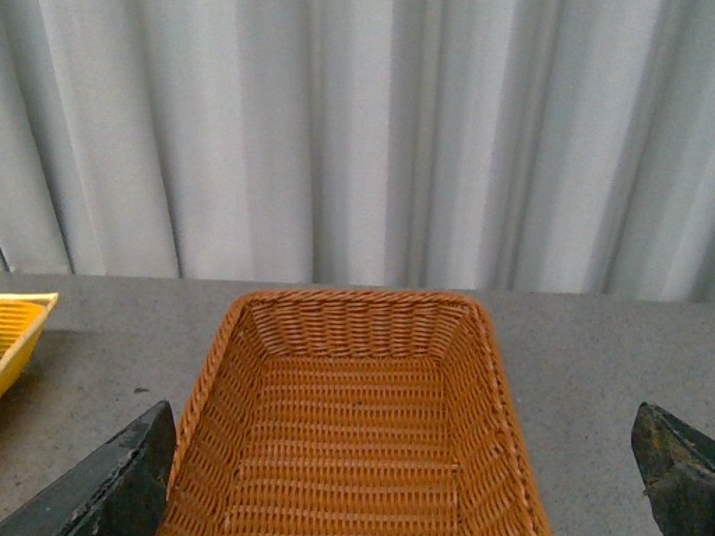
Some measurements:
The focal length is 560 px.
| the basket located at 347,479 lateral offset from jaws | left by 0.9 cm |
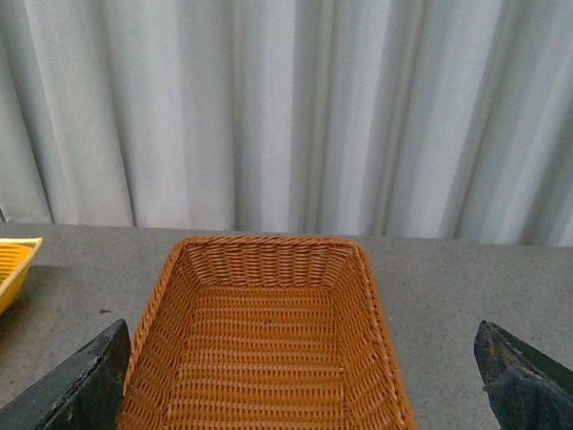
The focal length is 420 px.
| the basket located at 259,370 lateral offset from jaws | left by 0.9 cm |
